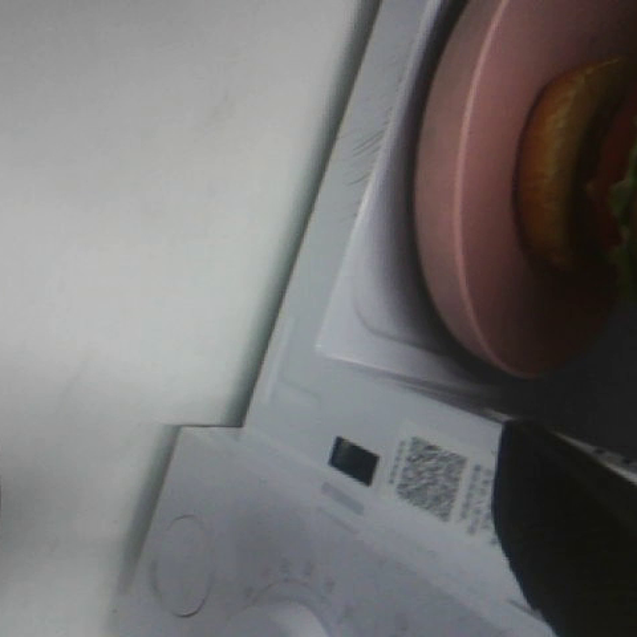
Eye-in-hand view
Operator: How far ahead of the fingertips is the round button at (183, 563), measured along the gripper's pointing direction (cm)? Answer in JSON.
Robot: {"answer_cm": 11.2}
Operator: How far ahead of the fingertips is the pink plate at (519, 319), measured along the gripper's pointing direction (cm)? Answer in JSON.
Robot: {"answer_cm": 21.0}
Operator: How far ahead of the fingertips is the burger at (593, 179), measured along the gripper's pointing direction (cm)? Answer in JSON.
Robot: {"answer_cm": 21.6}
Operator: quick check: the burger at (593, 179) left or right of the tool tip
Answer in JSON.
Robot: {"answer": "right"}
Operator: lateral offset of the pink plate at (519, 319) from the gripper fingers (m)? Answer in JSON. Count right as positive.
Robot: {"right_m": 0.144}
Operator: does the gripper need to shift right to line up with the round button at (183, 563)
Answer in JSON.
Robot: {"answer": false}
